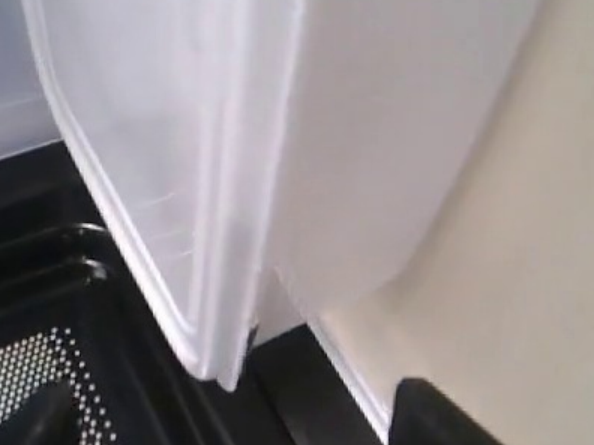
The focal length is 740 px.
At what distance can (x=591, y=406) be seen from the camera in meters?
0.163

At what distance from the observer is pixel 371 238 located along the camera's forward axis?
17.5cm

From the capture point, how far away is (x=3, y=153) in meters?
0.252

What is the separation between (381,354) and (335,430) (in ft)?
0.089

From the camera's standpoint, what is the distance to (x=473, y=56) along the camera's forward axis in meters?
0.142

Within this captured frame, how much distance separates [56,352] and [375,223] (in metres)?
0.119

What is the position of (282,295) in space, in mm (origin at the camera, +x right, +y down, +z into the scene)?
(-3, 16, 163)

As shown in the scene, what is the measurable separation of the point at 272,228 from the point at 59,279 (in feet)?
0.434

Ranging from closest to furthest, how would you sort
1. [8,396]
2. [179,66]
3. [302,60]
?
[302,60] < [179,66] < [8,396]

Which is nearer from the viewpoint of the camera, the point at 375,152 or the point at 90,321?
the point at 375,152

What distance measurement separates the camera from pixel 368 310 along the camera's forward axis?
226 mm

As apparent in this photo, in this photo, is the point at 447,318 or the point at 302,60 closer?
the point at 302,60

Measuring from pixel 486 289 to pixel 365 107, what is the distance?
0.068 m

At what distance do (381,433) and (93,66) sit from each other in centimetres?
12.8

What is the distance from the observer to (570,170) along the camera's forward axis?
145 millimetres

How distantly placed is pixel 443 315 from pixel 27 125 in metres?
0.155

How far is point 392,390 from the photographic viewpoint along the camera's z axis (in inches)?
8.59

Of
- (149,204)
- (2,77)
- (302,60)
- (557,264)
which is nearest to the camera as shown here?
(302,60)

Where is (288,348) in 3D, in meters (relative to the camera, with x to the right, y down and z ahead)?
(-0.003, 0.038, 0.225)

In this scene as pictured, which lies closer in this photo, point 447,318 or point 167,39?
point 167,39

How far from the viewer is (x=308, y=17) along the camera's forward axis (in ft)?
0.341

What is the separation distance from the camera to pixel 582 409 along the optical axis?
165 millimetres

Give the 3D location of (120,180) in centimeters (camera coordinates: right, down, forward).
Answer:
(-5.0, -1.2, 20.8)
